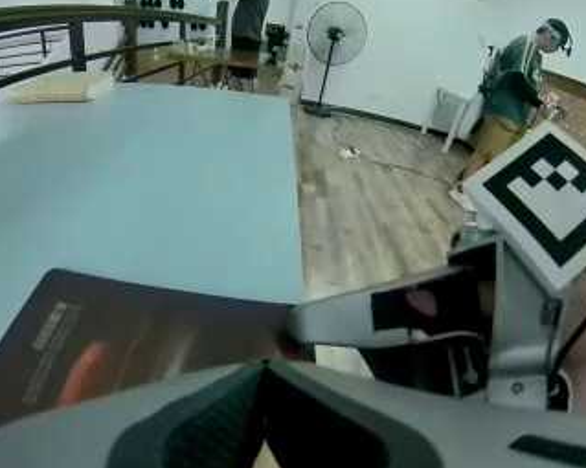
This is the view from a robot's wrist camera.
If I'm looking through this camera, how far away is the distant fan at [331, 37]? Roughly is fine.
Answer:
3.0 metres
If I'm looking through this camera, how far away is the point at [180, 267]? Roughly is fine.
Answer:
0.2 metres
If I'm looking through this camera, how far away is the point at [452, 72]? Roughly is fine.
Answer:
3.3 metres
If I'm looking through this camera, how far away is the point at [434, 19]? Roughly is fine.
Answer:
2.9 metres
